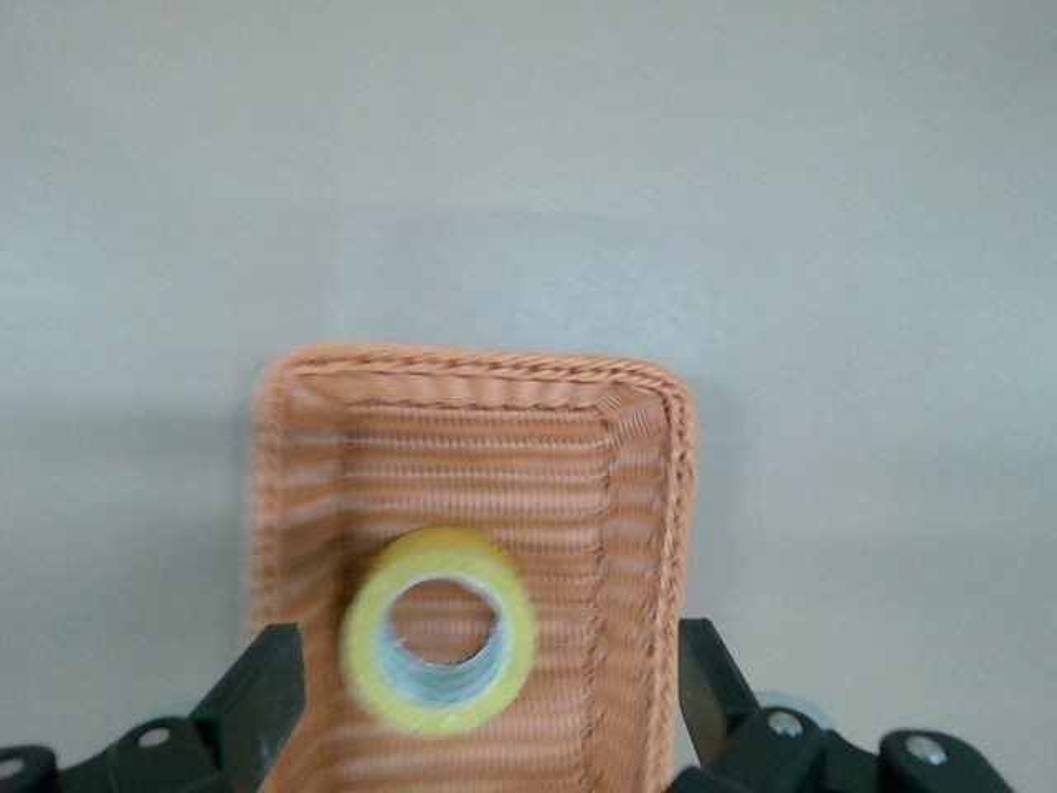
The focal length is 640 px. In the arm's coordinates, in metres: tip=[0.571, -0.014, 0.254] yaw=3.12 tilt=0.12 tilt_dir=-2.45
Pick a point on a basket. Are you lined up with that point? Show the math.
Basket: pixel (559, 455)
Where the gripper would land: (478, 477)
Offset right in the image ~ 0.053 m
Offset up in the image ~ 0.013 m
Image right, in the arm's axes = (cos(yaw), sin(yaw)) = (cos(3.12), sin(3.12)) = (-1.000, 0.022)
Image up, in the arm's axes = (-sin(yaw), cos(yaw)) = (-0.022, -1.000)
Move = offset right * image right + offset up * image up = 0.053 * (-1.000, 0.022) + 0.013 * (-0.022, -1.000) = (-0.053, -0.012) m
New position = tip + move = (0.571, -0.014) + (-0.053, -0.012) = (0.518, -0.026) m
Distance to move = sqrt((-0.053)**2 + (-0.012)**2) = 0.054 m
Lined up (within 0.02 m)? 0.054 >= 0.02, so no
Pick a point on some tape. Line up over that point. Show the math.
Tape: pixel (417, 694)
Where the gripper would land: (478, 477)
Offset right in the image ~ -0.039 m
Offset up in the image ~ -0.125 m
Image right, in the arm's axes = (cos(yaw), sin(yaw)) = (cos(3.12), sin(3.12)) = (-1.000, 0.022)
Image up, in the arm's axes = (-sin(yaw), cos(yaw)) = (-0.022, -1.000)
Move = offset right * image right + offset up * image up = -0.039 * (-1.000, 0.022) + (-0.125) * (-0.022, -1.000) = (0.042, 0.124) m
New position = tip + move = (0.571, -0.014) + (0.042, 0.124) = (0.613, 0.110) m
Distance to move = sqrt(0.042**2 + 0.124**2) = 0.131 m
Lined up before moving (within 0.02 m)? 0.131 >= 0.02, so no
